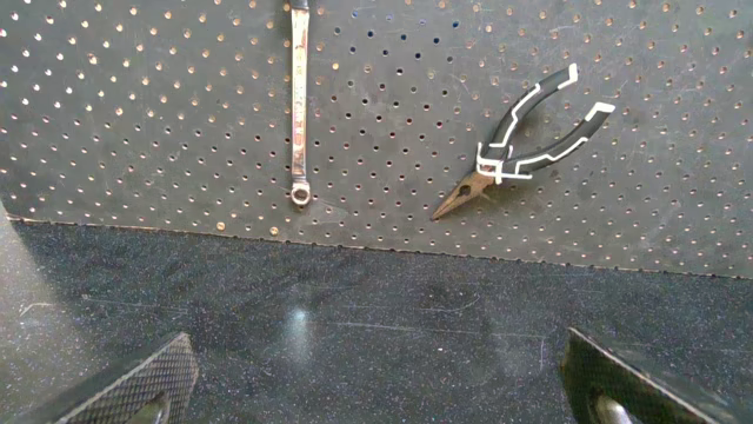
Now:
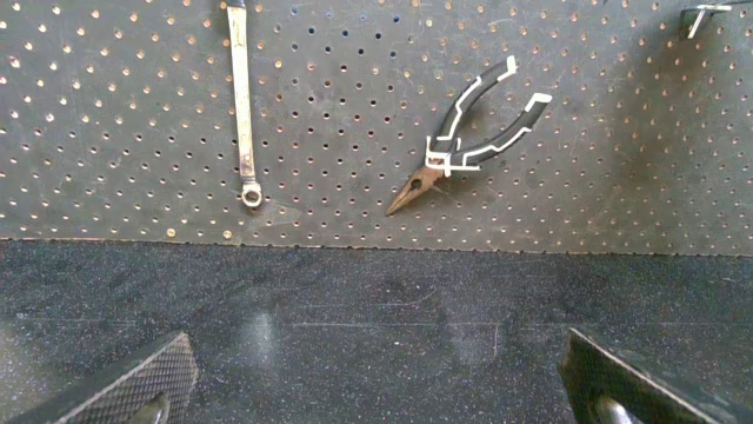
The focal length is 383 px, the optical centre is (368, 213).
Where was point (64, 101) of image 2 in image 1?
[133, 97]
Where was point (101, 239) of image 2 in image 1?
[156, 229]
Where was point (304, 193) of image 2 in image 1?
[351, 194]
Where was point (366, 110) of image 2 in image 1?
[419, 114]
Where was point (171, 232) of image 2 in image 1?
[220, 225]
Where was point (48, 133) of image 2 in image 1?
[116, 126]
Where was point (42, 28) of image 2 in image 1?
[119, 28]
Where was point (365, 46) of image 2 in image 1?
[422, 50]
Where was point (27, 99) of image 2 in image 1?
[101, 94]
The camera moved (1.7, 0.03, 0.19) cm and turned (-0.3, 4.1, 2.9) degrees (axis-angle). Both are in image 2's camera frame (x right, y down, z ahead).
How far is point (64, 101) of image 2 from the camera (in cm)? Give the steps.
Match in image 1: (133, 97)
Lens distortion: small
With the camera's turn undone = (133, 97) rotated by (0.3, -4.1, -2.9) degrees = (87, 102)
Disparity in x = 87 - 64 = 23 px
Pixels from centre = 87 - 368 = -281 px
Depth = (focal length × move right - pixels from centre × move ahead) / disparity = (383 × 1.7 - (-281) × 0.19) / 23 = (651.1 - (-53.39)) / 23 = 704.49 / 23 = 30.6 cm
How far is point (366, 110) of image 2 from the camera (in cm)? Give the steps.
Match in image 1: (419, 114)
Lens distortion: small
With the camera's turn undone = (419, 114) rotated by (0.3, -4.1, -2.9) degrees = (386, 111)
Disparity in x = 386 - 366 = 20 px
Pixels from centre = 386 - 368 = 18 px
Depth = (focal length × move right - pixels from centre × move ahead) / disparity = (383 × 1.7 - 18 × 0.19) / 20 = (651.1 - 3.42) / 20 = 647.68 / 20 = 32.4 cm
